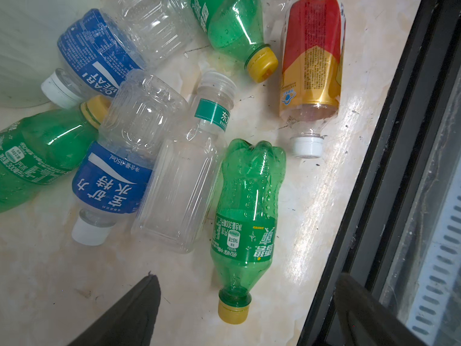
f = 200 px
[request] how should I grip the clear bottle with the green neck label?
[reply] Close gently around the middle of its body, since thin plastic can crush or slip.
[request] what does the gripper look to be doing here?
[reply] It seems to be picking up or sorting plastic bottles.
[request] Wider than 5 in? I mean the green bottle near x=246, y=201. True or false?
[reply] false
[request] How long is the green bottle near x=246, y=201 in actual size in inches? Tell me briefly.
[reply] Along its longest axis, the green bottle near x=246, y=201 measures 6.2 in.
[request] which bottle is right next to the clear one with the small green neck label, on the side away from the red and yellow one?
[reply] the clear one with a blue label
